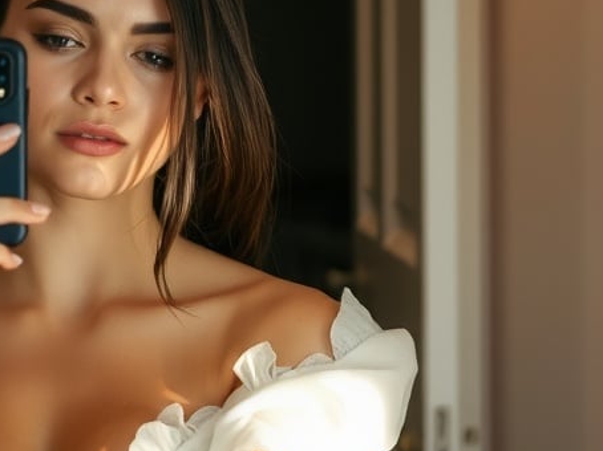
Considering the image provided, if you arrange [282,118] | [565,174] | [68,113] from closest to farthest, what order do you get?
[68,113]
[565,174]
[282,118]

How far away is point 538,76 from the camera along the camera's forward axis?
7.33 feet

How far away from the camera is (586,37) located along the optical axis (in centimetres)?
214

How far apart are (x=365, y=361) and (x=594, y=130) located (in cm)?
98

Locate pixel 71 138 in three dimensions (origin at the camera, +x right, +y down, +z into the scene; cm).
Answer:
(-20, -7, 120)

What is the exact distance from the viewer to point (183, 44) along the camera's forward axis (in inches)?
48.5

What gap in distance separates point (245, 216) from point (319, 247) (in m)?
2.59

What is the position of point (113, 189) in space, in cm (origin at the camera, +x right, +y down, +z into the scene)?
(-16, -3, 122)

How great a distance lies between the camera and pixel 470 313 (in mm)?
2342

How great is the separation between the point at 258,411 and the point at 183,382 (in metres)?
0.15

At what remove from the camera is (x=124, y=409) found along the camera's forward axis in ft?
4.20

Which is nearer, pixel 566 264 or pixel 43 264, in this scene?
pixel 43 264

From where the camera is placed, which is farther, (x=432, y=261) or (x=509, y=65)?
(x=509, y=65)

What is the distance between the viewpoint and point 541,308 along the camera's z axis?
2.26m

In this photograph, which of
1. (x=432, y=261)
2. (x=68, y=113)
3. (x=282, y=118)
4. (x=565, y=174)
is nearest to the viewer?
(x=68, y=113)

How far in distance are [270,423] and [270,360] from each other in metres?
0.09

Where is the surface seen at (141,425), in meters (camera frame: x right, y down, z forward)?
(-0.14, 0.18, 1.25)

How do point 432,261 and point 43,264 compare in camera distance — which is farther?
point 432,261

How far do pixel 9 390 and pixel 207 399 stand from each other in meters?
0.19

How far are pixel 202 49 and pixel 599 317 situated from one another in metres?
1.10

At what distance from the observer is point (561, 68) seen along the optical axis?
2.19 m

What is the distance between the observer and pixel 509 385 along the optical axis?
2346 millimetres

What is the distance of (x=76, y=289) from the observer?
54.1 inches
